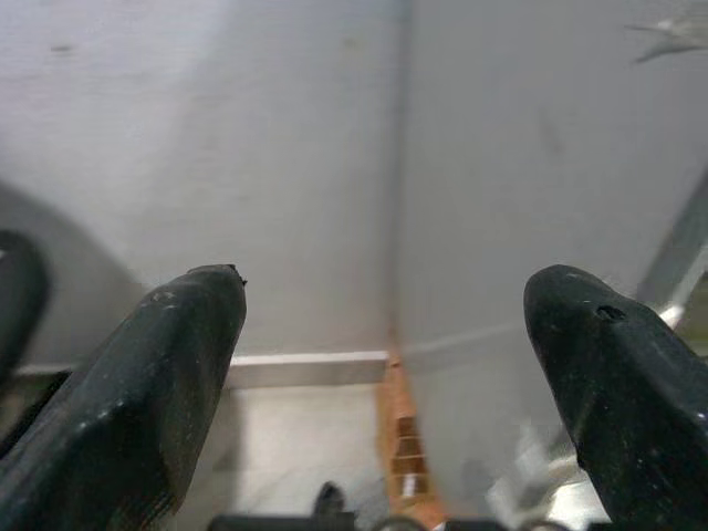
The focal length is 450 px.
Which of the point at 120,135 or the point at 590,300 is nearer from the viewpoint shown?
the point at 590,300

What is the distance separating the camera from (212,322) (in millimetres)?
81

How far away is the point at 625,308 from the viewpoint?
0.07 meters

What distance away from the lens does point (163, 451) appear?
0.210 feet

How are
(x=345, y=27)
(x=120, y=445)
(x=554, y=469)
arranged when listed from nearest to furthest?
(x=120, y=445) → (x=554, y=469) → (x=345, y=27)

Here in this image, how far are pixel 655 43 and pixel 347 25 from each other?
1.312ft

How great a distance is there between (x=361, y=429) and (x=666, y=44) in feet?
2.58

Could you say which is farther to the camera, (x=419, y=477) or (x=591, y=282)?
(x=419, y=477)

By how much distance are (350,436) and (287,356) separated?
0.19m

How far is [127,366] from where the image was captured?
0.06m

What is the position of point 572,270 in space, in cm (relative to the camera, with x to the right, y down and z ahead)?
(4.4, 0.1, 9.0)

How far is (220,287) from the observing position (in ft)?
0.29

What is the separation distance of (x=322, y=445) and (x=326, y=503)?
0.337ft

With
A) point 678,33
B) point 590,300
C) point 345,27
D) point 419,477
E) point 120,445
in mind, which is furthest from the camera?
point 419,477

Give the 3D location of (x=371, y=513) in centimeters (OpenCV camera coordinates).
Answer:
(2.2, 40.4, 72.5)

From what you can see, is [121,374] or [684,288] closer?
[121,374]

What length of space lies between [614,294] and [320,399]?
2.766 ft

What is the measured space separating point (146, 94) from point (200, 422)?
549 millimetres

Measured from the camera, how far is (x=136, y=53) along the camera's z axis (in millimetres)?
496

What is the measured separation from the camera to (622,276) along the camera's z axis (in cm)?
18.9

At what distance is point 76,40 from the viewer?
1.579 feet

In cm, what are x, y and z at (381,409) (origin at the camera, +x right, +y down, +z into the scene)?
(4.5, 27.6, 85.3)

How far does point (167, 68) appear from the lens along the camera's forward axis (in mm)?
509
